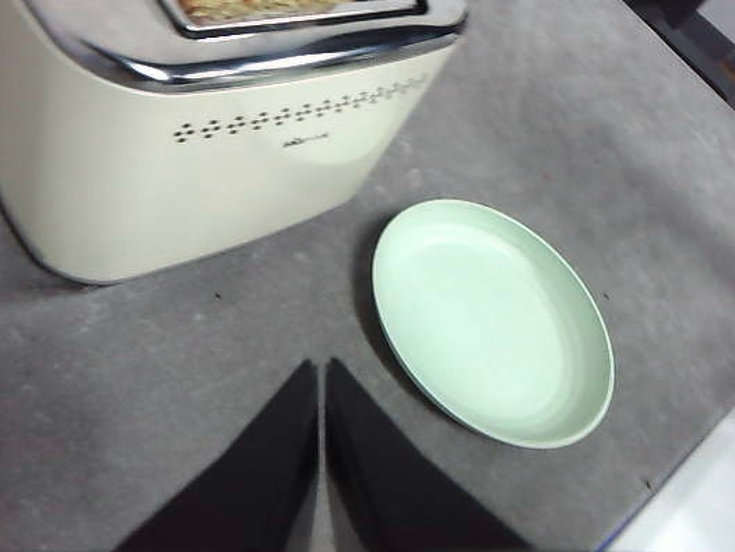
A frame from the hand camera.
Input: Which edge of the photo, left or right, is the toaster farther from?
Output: Right
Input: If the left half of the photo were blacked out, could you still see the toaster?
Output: No
